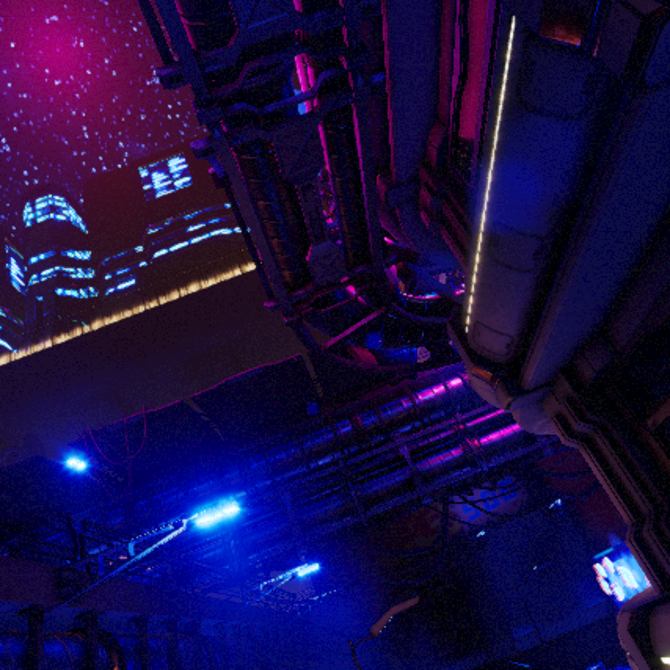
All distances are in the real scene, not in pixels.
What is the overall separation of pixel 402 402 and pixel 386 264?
1087cm

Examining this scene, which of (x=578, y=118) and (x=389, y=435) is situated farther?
(x=389, y=435)

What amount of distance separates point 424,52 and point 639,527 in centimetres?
739

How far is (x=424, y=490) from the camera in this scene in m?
18.5

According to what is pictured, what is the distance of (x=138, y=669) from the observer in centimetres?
994

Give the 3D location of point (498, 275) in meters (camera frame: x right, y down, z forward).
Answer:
(1.93, -0.67, 5.99)

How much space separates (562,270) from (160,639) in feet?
40.4

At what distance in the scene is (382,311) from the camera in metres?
12.5

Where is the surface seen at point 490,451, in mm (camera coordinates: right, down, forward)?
(6076, 4608, 19213)

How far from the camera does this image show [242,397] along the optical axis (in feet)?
60.4

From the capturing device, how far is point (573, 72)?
3851mm

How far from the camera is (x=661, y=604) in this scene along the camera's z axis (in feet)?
17.9

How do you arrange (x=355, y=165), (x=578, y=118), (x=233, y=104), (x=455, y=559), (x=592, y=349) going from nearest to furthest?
(x=578, y=118), (x=592, y=349), (x=233, y=104), (x=355, y=165), (x=455, y=559)

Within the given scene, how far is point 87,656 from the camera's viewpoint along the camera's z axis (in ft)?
28.0

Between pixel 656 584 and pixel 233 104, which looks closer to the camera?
pixel 656 584

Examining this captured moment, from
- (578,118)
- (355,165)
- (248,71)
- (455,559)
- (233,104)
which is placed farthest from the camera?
(455,559)

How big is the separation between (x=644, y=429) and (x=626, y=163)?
145 inches

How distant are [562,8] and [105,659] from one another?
1158cm

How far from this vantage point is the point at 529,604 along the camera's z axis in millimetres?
25484

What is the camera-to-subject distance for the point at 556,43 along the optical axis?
3.65 meters

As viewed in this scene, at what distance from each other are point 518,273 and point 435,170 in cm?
416

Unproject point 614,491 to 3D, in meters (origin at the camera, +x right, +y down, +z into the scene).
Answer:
(3.83, 2.17, 6.68)

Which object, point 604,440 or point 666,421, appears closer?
point 666,421
